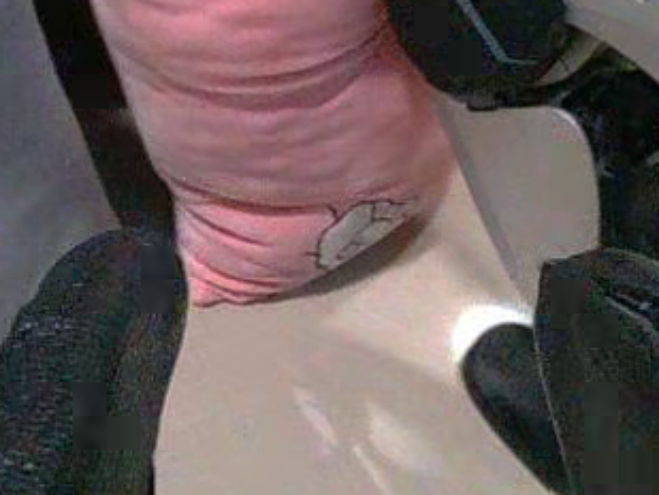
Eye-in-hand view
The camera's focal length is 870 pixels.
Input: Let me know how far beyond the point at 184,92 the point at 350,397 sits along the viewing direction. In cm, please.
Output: 15.1
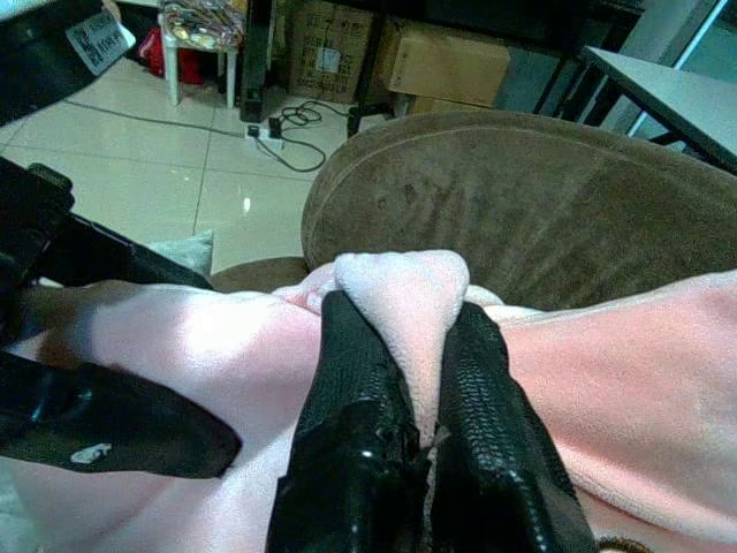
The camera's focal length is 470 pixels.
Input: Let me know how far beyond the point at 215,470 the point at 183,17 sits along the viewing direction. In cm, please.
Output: 146.2
